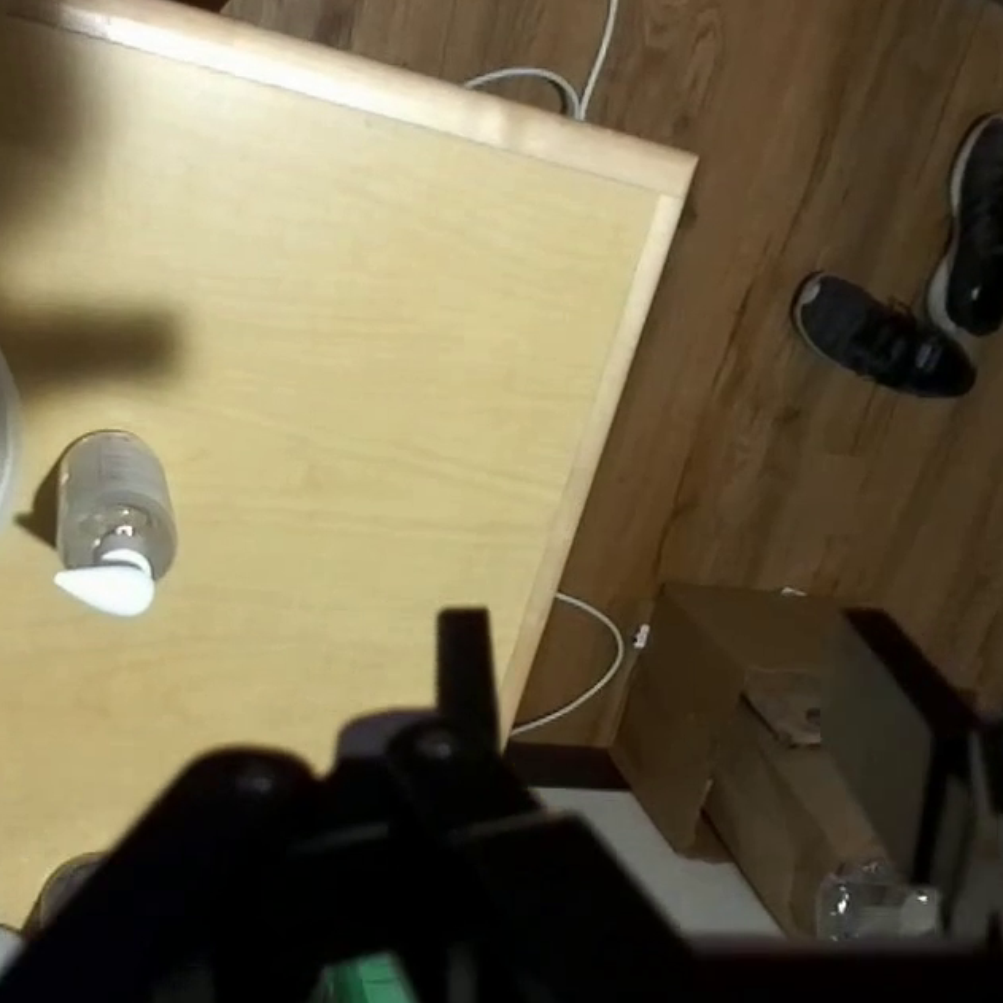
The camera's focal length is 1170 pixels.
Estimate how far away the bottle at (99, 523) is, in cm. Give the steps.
Actual size ≈ 5.6 cm
Edge pixels: (58, 523), (174, 523)
Size in pixels = 174 − 58 = 116 px
Distance from the camera = focal length × actual size ÷ size in pixels = 1170 × 5.6 ÷ 116 = 56.5 cm
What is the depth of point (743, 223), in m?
1.615
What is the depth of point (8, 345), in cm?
61.7
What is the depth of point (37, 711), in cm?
71.2
